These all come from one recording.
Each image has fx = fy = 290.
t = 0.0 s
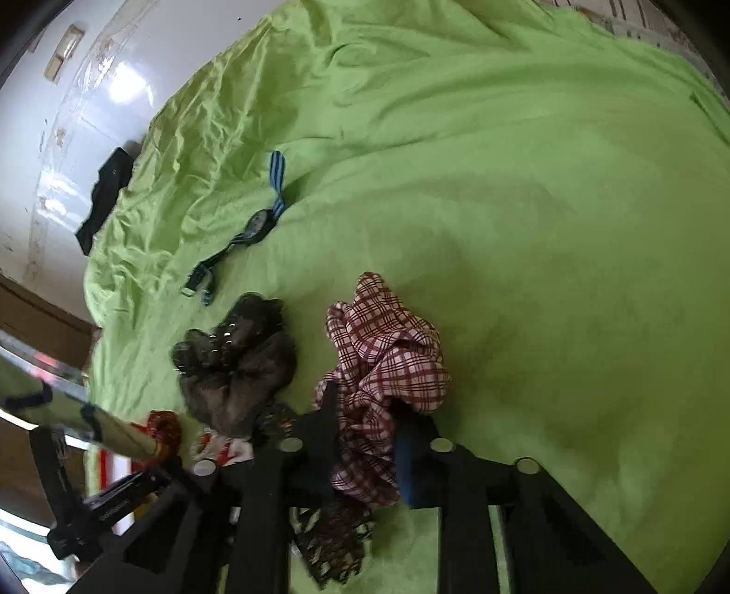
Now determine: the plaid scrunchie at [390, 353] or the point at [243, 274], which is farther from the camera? the point at [243, 274]
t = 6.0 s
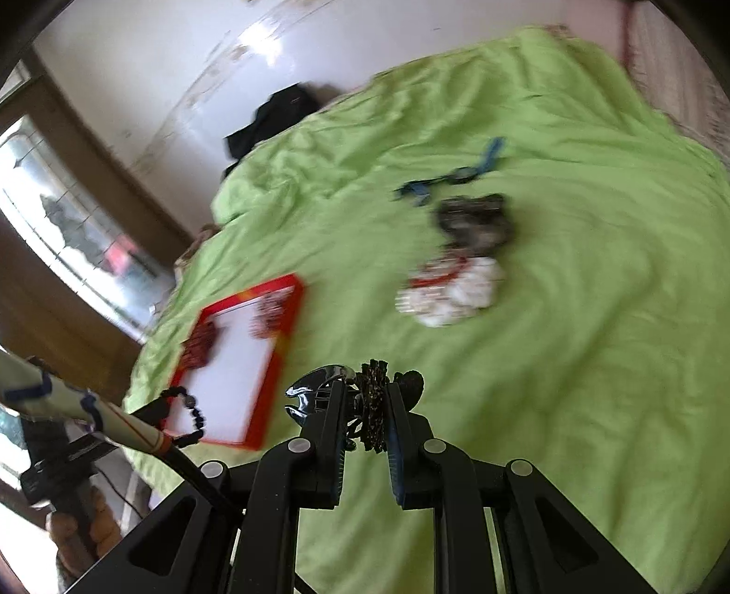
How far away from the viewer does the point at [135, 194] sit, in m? roughly 0.978 meters
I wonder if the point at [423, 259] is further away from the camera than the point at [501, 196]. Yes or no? yes
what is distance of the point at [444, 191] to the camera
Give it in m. roughly 0.422 meters
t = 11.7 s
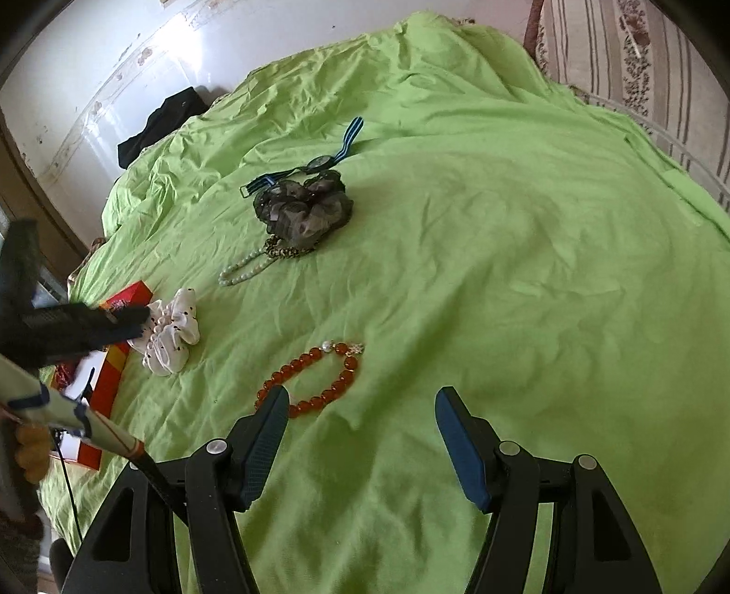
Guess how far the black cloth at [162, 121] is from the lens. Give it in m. roughly 0.532 meters
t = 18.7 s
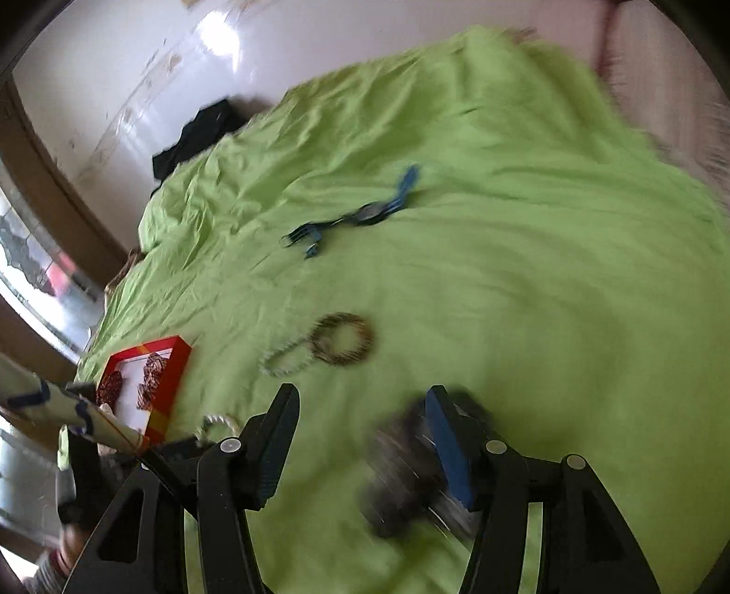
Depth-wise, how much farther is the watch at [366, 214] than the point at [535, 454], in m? roughly 0.243 meters
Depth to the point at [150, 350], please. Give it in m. roughly 0.368 meters
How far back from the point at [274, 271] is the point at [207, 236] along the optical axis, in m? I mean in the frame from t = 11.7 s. roughly 0.099 meters
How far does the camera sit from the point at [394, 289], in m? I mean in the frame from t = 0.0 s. roughly 0.152 meters
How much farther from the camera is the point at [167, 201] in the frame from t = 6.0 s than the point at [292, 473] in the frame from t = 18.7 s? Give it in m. 0.944 meters
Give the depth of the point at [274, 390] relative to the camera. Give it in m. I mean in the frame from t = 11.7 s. roughly 0.106 meters
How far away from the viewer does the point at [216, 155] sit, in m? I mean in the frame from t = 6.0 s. roughly 0.955 meters
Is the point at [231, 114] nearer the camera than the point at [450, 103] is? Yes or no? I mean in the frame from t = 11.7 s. no
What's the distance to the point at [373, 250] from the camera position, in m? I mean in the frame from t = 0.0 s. roughly 0.173 meters
